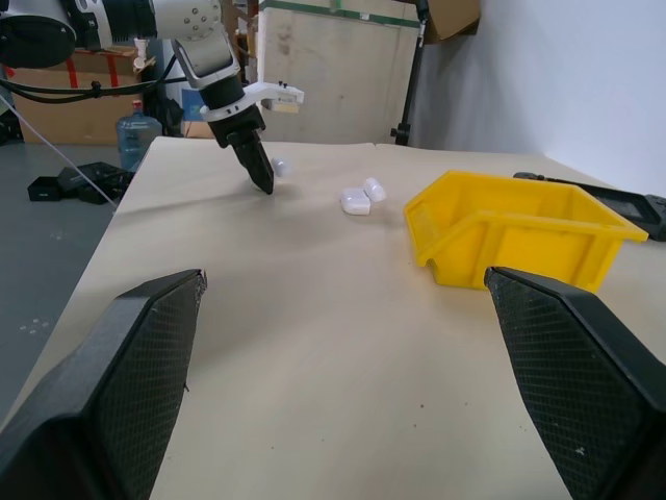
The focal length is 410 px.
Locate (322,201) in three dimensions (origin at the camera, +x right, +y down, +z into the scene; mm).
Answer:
(-7, -61, 517)

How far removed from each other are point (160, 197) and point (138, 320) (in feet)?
1.457

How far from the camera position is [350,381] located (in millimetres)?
252

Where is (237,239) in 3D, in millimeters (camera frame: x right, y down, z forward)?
(-89, -10, 405)

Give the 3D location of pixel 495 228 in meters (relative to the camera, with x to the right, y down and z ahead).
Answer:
(0.140, -0.017, 0.339)

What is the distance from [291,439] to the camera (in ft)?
0.694

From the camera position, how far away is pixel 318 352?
27.2 centimetres

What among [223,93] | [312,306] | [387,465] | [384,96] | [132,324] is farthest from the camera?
[384,96]

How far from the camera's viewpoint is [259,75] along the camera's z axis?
1051mm

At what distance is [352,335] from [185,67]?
0.326 meters

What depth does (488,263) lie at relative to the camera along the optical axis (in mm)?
355

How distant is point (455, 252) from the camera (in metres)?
0.353

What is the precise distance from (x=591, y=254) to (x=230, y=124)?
38.6cm

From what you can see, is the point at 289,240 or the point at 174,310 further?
the point at 289,240

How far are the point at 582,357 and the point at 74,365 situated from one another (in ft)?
0.264

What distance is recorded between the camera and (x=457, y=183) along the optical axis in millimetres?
442

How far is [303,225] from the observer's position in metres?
0.448

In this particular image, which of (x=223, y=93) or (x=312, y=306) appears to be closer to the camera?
(x=312, y=306)

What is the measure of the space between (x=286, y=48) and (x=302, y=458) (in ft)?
3.369

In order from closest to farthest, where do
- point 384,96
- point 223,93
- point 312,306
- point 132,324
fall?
point 132,324 → point 312,306 → point 223,93 → point 384,96

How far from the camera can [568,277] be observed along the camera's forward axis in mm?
364

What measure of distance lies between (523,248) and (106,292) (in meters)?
0.342

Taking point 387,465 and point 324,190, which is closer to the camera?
point 387,465
